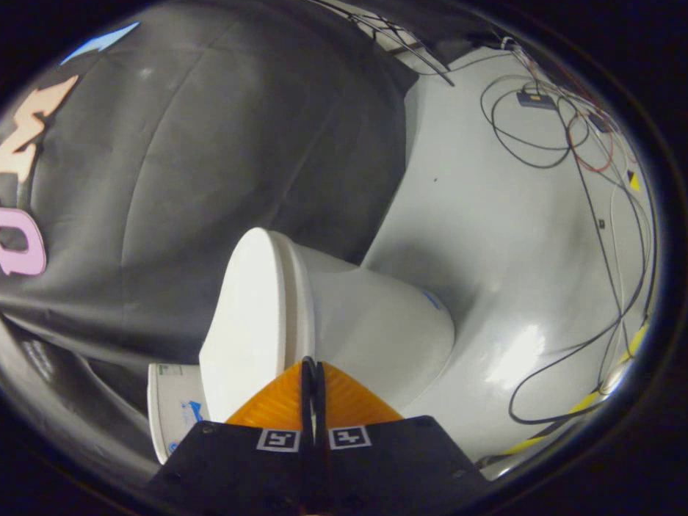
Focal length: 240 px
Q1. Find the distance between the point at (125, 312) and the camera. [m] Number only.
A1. 0.374

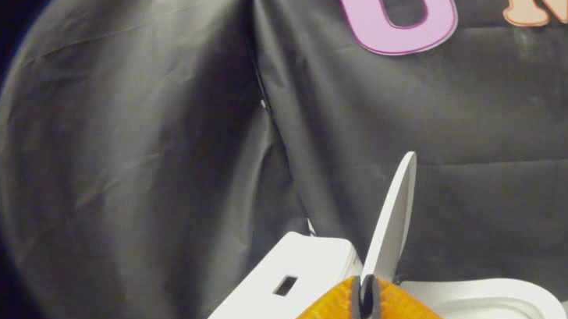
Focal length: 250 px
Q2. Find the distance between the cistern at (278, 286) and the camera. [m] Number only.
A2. 0.425

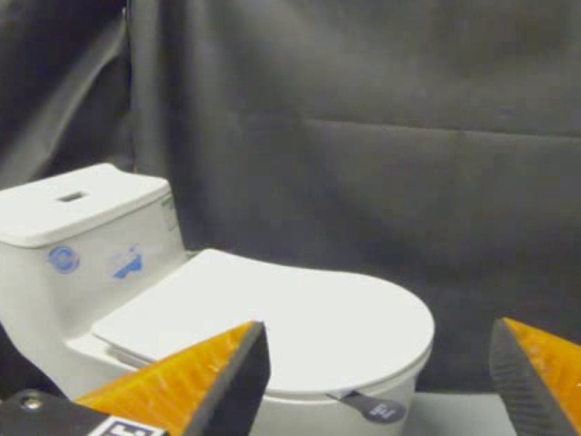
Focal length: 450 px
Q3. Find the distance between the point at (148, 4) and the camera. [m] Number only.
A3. 0.797

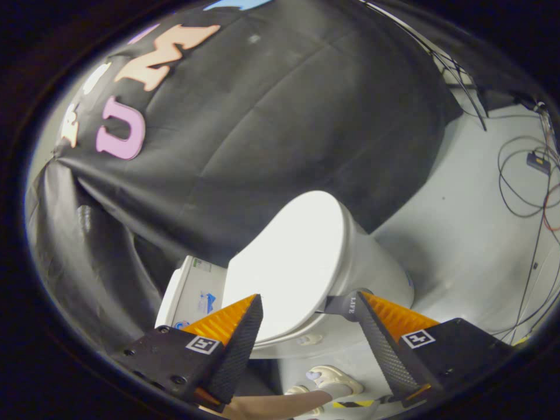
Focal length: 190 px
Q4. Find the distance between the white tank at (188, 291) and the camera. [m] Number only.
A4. 0.371

